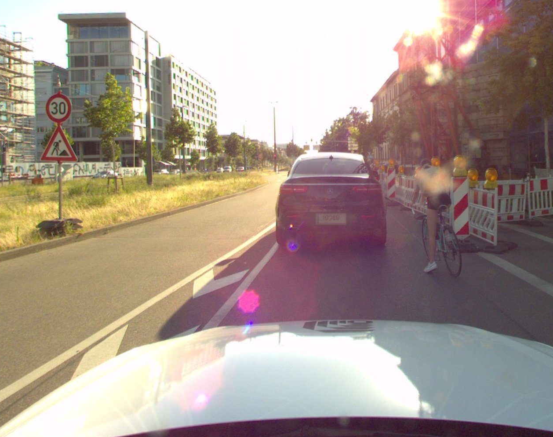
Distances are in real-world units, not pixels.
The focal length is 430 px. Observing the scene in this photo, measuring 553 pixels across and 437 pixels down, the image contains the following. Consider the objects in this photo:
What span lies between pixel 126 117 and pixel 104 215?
37.6 feet

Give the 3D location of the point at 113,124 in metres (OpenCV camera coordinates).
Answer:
(-7.86, -4.67, 21.83)

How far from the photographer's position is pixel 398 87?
161ft

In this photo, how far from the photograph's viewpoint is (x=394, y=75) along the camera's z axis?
48.9m

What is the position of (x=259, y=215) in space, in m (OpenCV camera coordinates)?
(-0.42, -0.14, 12.62)

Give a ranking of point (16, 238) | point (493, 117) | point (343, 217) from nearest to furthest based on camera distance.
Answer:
point (343, 217) → point (16, 238) → point (493, 117)

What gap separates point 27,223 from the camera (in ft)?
36.3

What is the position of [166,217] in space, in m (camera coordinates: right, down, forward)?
(-3.01, -0.10, 12.76)

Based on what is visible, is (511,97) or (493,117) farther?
(493,117)

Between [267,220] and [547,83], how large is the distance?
804 centimetres

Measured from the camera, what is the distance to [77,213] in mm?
12045

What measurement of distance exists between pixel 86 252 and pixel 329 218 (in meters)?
4.33

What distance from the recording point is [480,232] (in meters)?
7.59

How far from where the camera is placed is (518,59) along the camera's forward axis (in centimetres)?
1032

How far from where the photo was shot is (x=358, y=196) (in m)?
6.98

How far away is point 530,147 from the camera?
1566 centimetres

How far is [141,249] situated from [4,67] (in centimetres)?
7218

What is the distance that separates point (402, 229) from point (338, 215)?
3043 millimetres

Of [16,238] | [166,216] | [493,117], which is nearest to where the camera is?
[16,238]

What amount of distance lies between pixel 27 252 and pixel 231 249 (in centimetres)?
337

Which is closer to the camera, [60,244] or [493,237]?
[493,237]

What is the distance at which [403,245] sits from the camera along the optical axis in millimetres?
7781

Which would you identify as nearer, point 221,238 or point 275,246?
point 275,246
